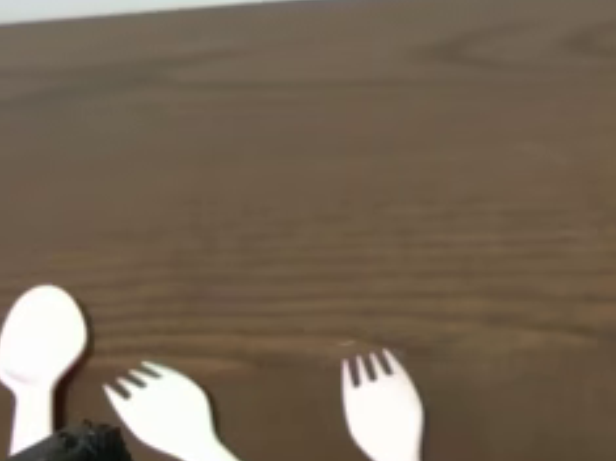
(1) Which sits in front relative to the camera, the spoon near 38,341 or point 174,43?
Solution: spoon near 38,341
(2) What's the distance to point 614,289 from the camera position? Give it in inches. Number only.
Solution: 12.9
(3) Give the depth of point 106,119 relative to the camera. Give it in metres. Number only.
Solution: 0.523
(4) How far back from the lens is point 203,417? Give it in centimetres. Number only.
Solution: 32.2
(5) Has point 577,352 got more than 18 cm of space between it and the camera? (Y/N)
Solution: Y.
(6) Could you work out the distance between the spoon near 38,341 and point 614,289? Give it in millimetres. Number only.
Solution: 230
